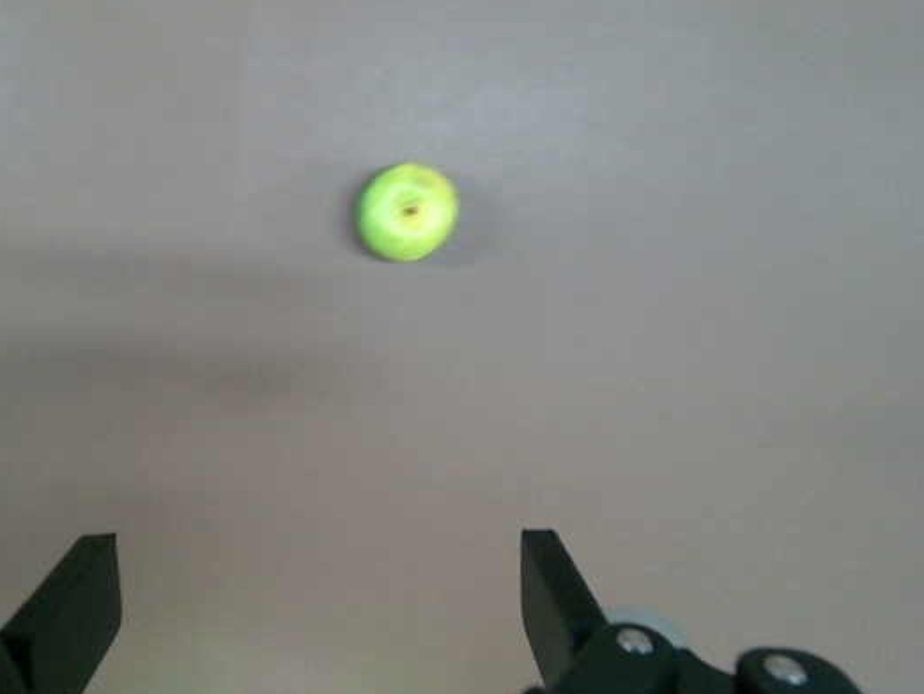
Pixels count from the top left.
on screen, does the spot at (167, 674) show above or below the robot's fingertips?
Below
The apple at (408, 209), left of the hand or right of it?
Right
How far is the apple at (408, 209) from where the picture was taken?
53.2 centimetres
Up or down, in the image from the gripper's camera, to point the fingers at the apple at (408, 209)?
Up
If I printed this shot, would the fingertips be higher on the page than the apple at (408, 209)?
No
